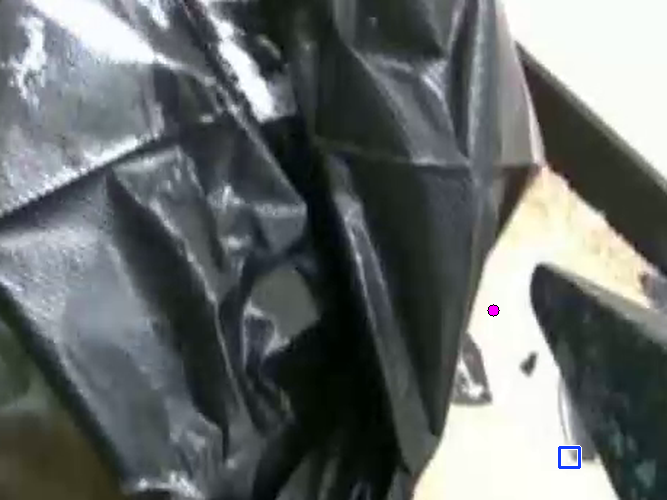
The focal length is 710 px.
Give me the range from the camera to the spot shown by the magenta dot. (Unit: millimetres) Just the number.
572
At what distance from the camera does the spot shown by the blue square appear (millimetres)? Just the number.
551
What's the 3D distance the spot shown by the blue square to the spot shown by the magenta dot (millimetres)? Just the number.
94
